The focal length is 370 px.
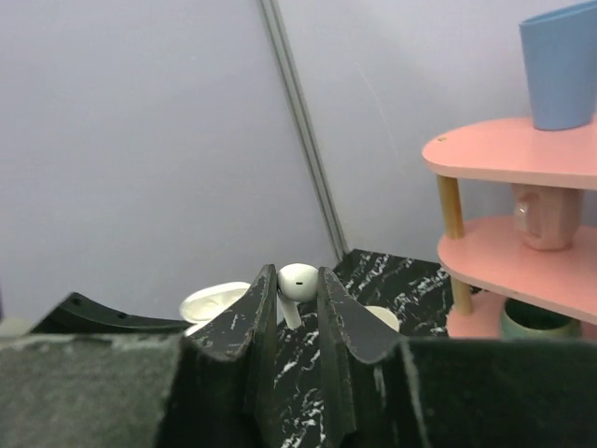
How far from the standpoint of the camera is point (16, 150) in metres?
0.507

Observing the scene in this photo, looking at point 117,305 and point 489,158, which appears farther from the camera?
point 117,305

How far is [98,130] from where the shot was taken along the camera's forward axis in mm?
579

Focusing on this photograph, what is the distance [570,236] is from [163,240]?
64.5 centimetres

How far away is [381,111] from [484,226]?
311mm

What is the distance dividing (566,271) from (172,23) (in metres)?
0.730

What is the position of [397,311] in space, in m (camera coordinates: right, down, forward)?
(0.202, 0.175, 0.769)

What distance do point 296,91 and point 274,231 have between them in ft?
1.079

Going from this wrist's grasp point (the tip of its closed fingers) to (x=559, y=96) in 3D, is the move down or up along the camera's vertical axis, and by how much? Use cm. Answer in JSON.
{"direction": "up", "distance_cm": 17.3}

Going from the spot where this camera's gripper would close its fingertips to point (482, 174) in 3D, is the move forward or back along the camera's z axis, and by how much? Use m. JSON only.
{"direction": "forward", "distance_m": 0.267}

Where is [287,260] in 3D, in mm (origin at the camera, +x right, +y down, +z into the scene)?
(-36, 82, 909)

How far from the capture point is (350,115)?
0.802 m

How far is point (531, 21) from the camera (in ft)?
1.365

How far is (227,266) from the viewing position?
0.783m

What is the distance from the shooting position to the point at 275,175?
2.796ft

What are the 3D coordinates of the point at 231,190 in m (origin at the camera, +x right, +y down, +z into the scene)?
(-0.148, -0.078, 0.771)

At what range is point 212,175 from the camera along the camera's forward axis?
2.409 ft

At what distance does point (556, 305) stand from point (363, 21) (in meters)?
0.567

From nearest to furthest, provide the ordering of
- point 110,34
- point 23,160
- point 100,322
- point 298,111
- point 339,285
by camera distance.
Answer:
point 339,285 < point 100,322 < point 23,160 < point 110,34 < point 298,111

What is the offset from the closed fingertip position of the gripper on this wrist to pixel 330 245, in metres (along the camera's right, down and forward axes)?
(0.081, 0.031, 0.876)

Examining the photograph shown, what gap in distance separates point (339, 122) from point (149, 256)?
1.624ft

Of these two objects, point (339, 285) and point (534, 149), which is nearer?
point (339, 285)

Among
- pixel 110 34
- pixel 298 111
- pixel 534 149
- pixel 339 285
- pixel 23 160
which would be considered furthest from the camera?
pixel 298 111

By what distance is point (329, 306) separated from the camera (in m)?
0.101

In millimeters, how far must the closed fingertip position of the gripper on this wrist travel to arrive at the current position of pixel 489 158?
377

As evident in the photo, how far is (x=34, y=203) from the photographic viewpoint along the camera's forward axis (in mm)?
529

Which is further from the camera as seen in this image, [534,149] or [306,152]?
[306,152]
